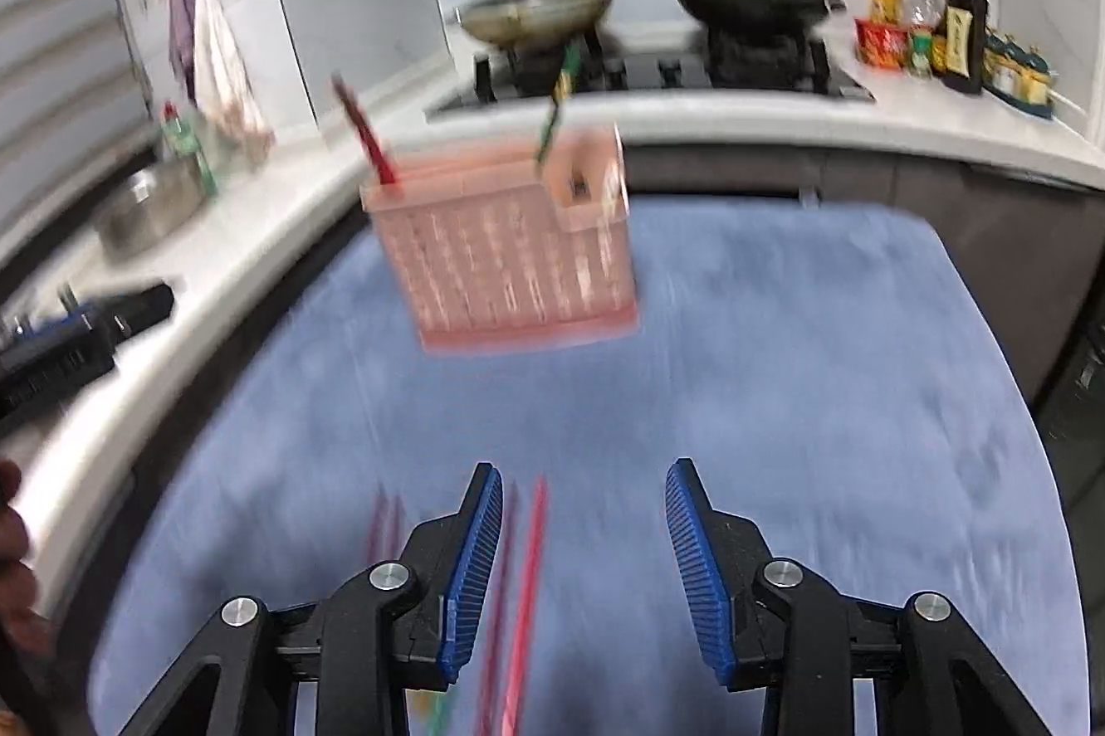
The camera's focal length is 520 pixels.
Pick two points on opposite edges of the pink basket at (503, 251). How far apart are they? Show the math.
True span ≈ 16.4 cm
Opposite edges: (488, 142), (512, 346)
Span in the image = √((512 − 488)² + (346 − 142)²) = 205 px
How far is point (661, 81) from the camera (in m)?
0.783
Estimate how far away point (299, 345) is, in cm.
46.5
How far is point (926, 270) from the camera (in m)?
0.415
